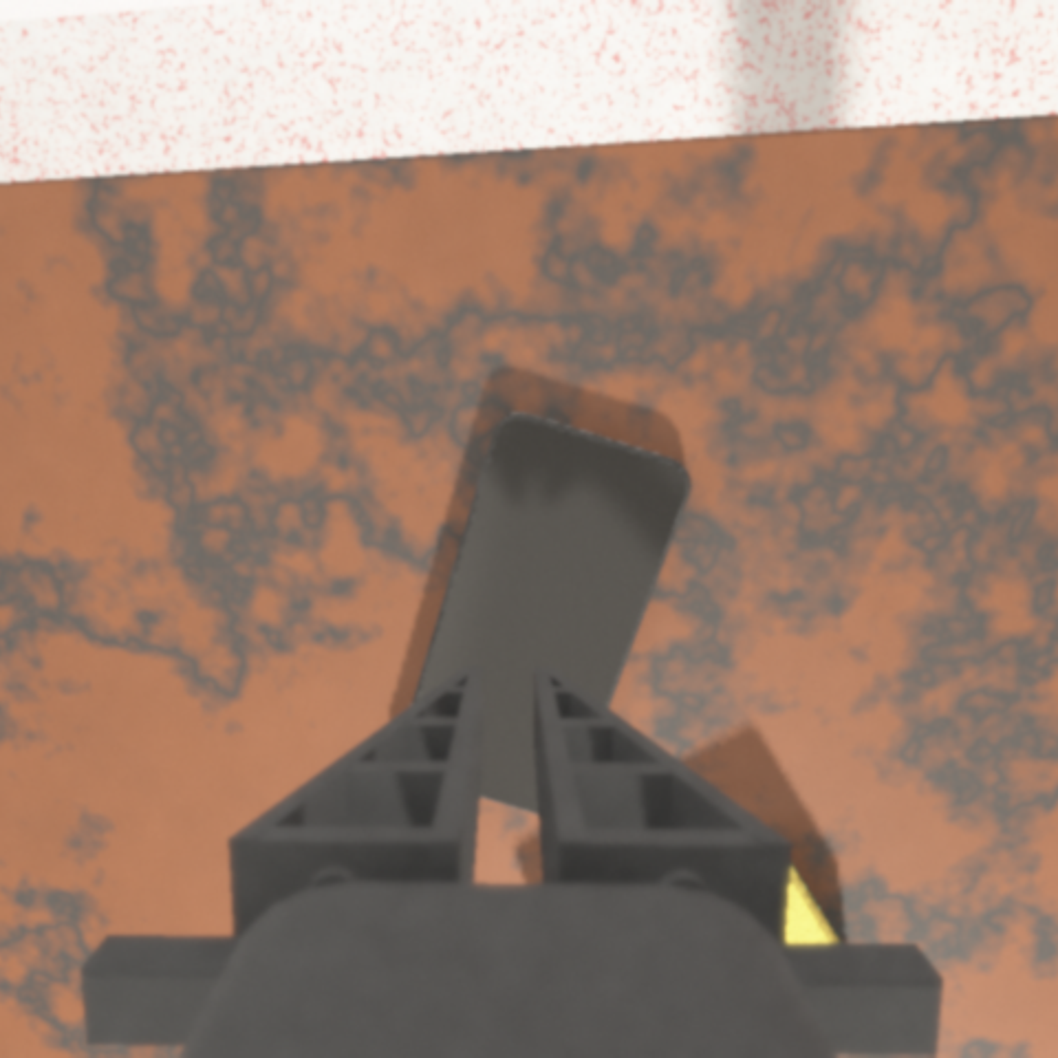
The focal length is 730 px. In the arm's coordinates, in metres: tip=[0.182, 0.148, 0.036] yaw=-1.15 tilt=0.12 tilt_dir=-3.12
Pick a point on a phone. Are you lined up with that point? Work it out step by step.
Phone: pixel (552, 578)
Spot straight below the gripper: (524, 552)
Offset right in the picture: about 0.010 m
Offset up in the picture: about -0.009 m
Picture right, in the arm's axes = (cos(yaw), sin(yaw)) = (cos(-1.15), sin(-1.15)) = (0.408, -0.913)
Picture up, in the arm's axes = (-sin(yaw), cos(yaw)) = (0.913, 0.408)
Move = offset right * picture right + offset up * picture up = 0.010 * (0.408, -0.913) + (-0.009) * (0.913, 0.408) = (-0.004, -0.013) m
Goal = tip + move = (0.182, 0.148) + (-0.004, -0.013) = (0.178, 0.135) m
Distance to move = sqrt((-0.004)^2 + (-0.013)^2) = 0.014 m
Lined up (within 0.02 m)? 0.014 < 0.02, so yes
